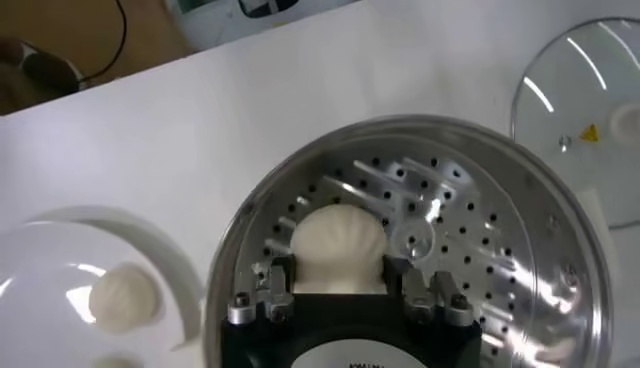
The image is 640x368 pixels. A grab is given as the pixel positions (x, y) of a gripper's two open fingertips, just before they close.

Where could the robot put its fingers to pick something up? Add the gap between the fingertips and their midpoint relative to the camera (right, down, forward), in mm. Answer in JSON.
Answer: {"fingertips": [[581, 119], [585, 150]], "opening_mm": 44, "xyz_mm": [365, -71, 456]}

